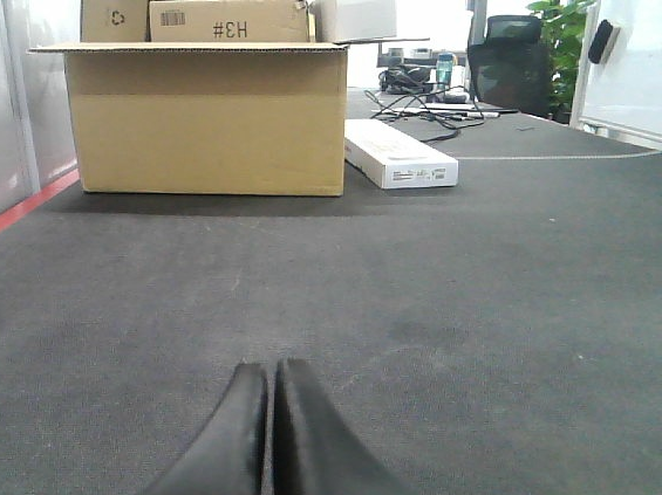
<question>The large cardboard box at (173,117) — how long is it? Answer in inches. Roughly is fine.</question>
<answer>Approximately 17 inches</answer>
